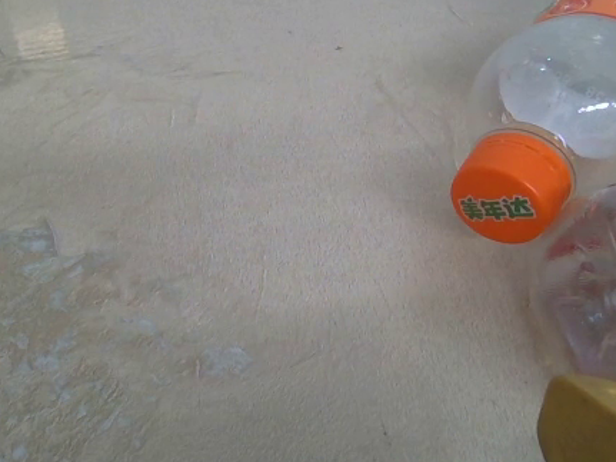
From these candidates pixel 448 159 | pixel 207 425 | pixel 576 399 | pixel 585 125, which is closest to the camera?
pixel 576 399

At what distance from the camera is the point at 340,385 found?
166mm

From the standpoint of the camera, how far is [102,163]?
20.5 centimetres

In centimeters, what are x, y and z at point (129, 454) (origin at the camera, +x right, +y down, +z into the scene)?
(-4.8, 6.0, 14.8)

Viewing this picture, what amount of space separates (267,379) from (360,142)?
0.345 feet

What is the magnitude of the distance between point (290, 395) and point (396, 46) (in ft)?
0.578

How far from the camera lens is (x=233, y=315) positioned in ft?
0.574

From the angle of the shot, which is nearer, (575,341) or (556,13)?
(575,341)

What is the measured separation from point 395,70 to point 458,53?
0.036 metres

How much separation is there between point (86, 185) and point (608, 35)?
18.4 cm

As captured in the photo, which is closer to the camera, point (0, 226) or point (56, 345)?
point (56, 345)

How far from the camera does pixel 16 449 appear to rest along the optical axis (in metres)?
0.144

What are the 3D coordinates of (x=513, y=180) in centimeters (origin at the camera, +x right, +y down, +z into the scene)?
(5.7, -1.4, 16.2)

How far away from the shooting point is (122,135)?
0.703ft

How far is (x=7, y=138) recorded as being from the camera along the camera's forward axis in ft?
0.679

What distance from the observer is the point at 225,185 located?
8.07 inches

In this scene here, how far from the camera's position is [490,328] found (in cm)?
18.3

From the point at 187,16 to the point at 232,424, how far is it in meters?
0.197

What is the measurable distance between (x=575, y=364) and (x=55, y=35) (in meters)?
0.246

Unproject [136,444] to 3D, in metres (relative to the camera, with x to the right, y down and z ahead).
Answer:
(-0.046, 0.057, 0.149)

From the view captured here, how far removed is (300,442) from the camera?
0.155 meters

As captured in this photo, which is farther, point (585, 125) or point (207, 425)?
point (585, 125)

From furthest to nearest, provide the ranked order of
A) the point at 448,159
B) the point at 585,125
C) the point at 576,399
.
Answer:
1. the point at 448,159
2. the point at 585,125
3. the point at 576,399
